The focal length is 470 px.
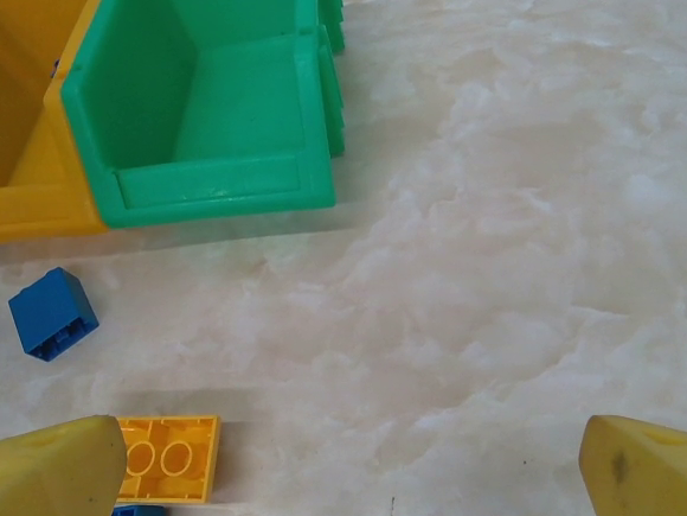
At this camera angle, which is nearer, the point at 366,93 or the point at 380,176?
the point at 380,176

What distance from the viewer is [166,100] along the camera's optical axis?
29.0 centimetres

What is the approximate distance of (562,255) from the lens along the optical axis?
0.696 feet

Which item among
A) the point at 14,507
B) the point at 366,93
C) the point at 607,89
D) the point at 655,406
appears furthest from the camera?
the point at 366,93

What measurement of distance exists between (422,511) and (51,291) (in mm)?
212

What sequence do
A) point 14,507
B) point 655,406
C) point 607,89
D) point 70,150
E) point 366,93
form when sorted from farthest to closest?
point 366,93
point 607,89
point 70,150
point 655,406
point 14,507

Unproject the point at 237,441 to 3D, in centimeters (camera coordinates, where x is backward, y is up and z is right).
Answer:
(-20.2, -8.0, -4.6)

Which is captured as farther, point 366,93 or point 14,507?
point 366,93

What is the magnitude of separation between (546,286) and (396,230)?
0.08 meters

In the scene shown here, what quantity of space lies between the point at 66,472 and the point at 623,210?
23.4cm

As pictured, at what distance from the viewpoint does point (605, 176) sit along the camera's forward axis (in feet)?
0.75

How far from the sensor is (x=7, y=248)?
0.29m

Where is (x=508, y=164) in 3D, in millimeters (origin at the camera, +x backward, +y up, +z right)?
(-243, 49, 87)

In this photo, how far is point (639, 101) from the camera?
0.25m

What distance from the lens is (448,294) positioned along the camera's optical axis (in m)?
0.21

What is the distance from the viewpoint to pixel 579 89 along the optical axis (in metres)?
0.26

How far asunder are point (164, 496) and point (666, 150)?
10.87 inches

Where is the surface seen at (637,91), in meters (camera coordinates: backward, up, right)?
(-0.249, 0.090, 0.160)

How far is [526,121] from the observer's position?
0.26m

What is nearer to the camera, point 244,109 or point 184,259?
point 184,259

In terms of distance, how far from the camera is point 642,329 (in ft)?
0.62

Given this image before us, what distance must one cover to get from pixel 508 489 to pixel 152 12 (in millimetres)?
316

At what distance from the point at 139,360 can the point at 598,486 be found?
0.686ft
